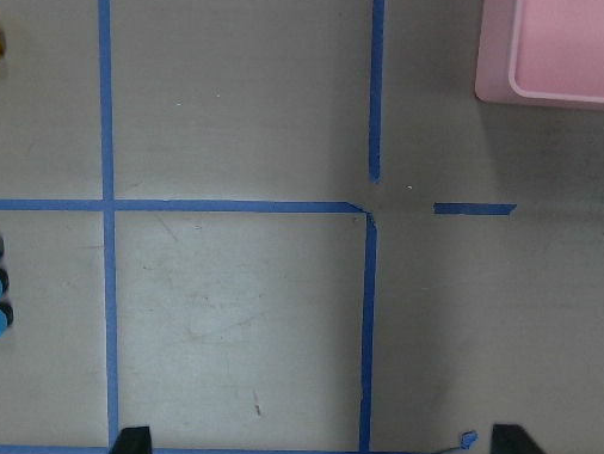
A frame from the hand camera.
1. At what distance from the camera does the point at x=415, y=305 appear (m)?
0.517 metres
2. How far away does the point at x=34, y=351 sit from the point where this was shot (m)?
0.512 metres
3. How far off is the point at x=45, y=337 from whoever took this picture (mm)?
511 millimetres
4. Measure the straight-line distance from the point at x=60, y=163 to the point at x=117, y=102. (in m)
0.076 metres
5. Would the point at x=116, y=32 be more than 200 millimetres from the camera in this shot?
yes
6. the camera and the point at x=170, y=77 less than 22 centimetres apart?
no
